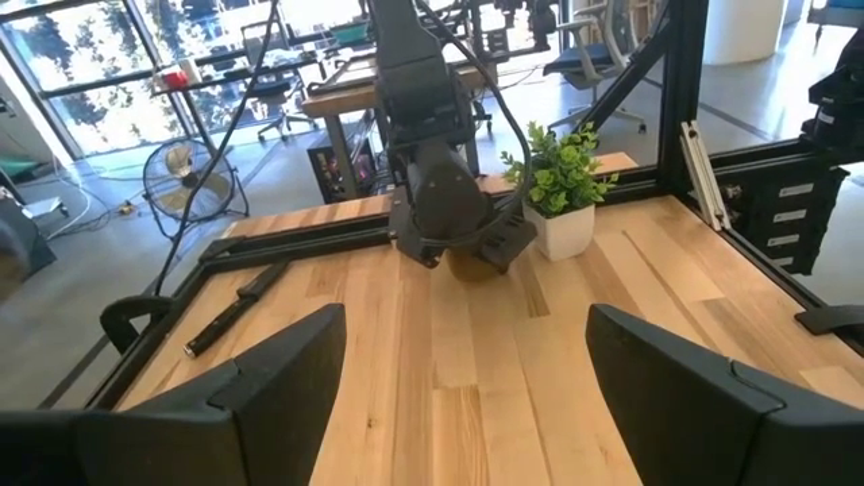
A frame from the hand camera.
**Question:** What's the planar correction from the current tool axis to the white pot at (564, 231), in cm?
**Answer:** 14.3 right; 10.4 down

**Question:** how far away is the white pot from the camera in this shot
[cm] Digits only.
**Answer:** 52.0

